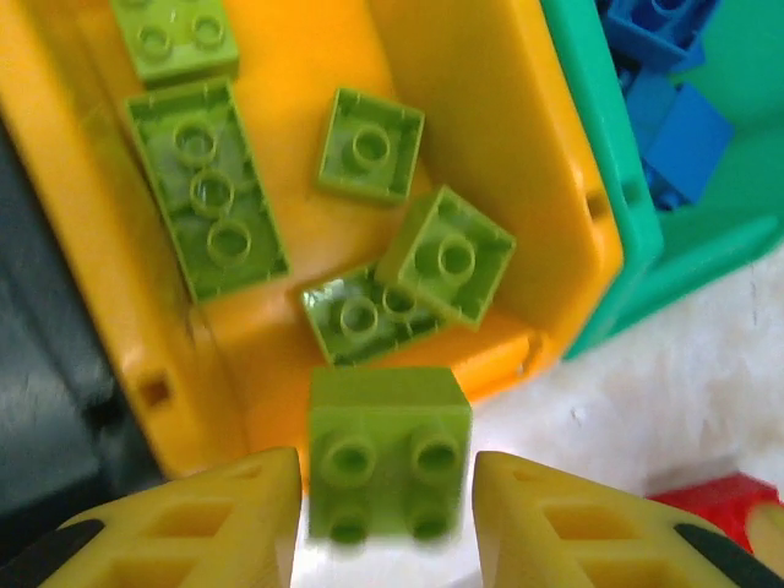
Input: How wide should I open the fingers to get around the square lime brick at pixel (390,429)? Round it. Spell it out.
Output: three centimetres
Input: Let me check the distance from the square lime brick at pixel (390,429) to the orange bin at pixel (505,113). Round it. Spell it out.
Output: nine centimetres
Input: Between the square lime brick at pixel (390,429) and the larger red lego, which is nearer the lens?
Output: the square lime brick
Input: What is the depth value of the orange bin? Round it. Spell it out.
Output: thirteen centimetres
